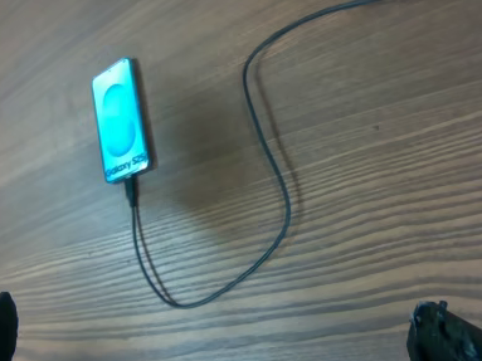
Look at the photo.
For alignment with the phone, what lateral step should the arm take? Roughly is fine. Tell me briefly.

About 118 mm to the left.

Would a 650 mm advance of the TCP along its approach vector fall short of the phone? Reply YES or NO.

NO

